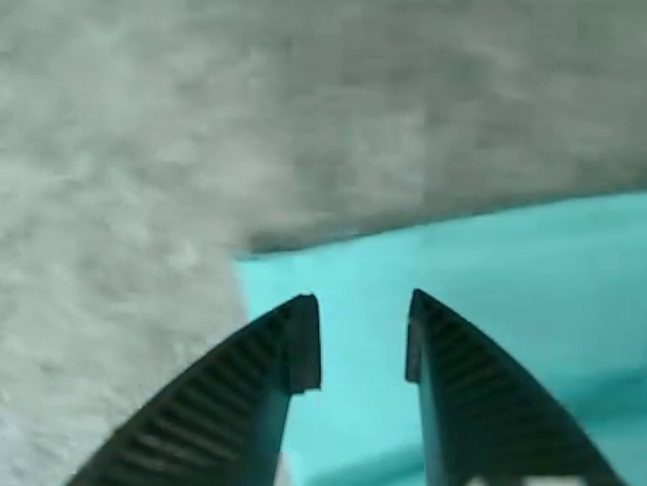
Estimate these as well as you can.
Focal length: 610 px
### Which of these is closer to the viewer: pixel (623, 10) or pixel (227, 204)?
pixel (623, 10)

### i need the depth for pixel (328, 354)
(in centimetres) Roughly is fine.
16

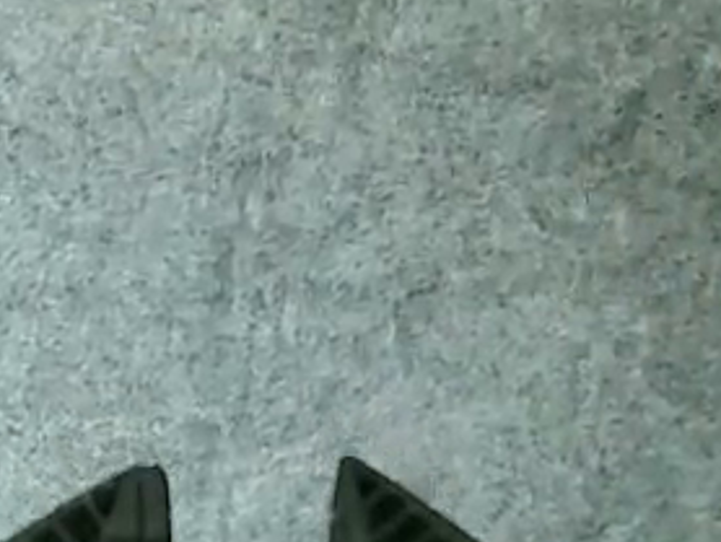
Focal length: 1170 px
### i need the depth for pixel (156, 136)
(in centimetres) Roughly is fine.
26

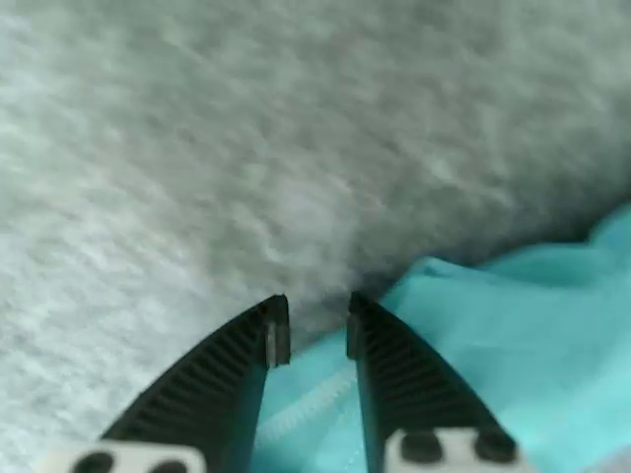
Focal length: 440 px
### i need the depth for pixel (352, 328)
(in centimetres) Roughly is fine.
12

